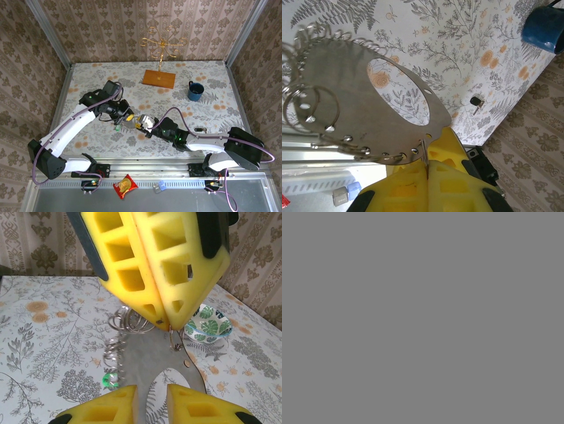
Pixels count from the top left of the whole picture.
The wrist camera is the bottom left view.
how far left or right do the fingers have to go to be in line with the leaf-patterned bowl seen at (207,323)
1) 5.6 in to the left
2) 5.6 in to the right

2) 5.6 in to the right

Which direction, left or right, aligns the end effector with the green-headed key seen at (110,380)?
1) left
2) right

1) left

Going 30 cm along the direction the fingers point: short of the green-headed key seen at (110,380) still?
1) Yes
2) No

2) No

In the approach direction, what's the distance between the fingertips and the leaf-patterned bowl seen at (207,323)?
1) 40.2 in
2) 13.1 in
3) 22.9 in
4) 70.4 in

2) 13.1 in

